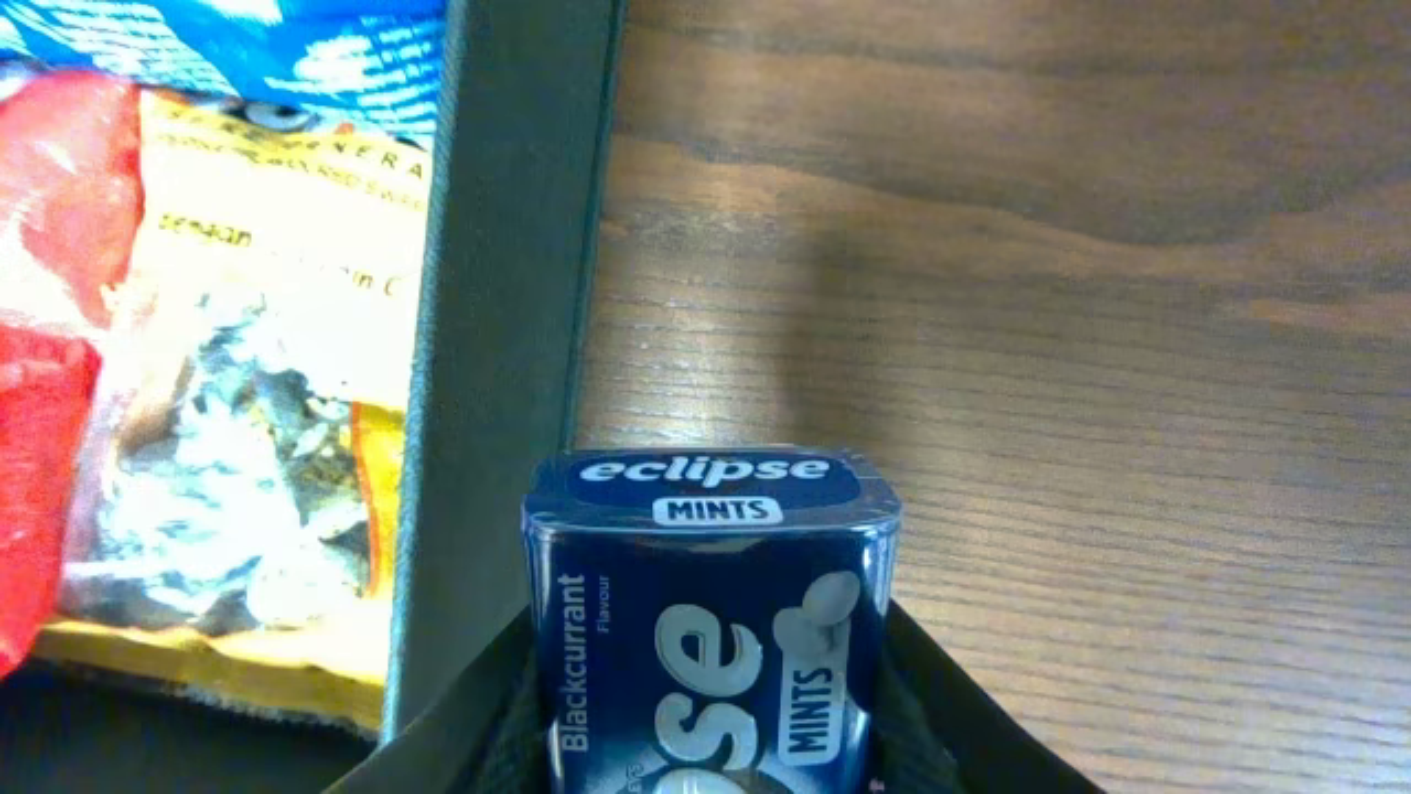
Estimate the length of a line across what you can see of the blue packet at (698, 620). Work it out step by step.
Physical size ~ 3.5 cm
Edges: (536, 620), (882, 620)
Apparent size = 882 - 536 = 346 px
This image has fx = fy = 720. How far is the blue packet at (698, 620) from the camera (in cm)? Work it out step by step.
Depth = focal length * physical size / apparent size = 720 * 3.5 / 346 = 7.3 cm
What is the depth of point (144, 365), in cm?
14.8
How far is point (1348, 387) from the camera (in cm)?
16.0
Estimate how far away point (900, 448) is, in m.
0.168
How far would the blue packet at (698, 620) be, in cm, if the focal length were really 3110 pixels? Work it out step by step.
Depth = focal length * physical size / apparent size = 3110 * 3.5 / 346 = 31.5 cm
